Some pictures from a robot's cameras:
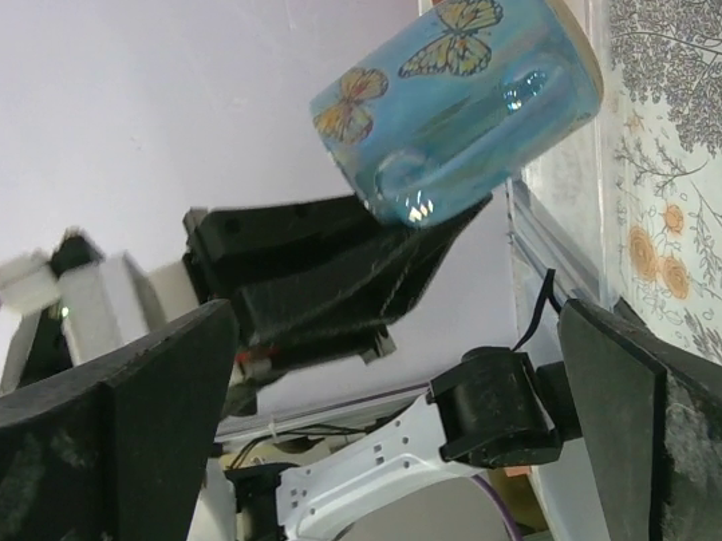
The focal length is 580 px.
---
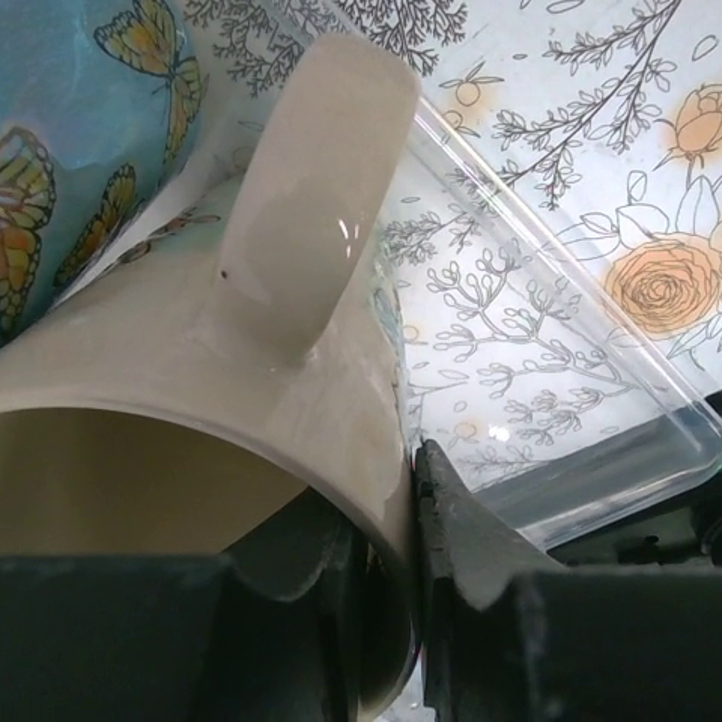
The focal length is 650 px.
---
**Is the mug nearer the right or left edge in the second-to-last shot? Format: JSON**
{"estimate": "right"}

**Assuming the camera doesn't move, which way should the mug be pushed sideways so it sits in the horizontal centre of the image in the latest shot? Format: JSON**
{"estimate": "right"}

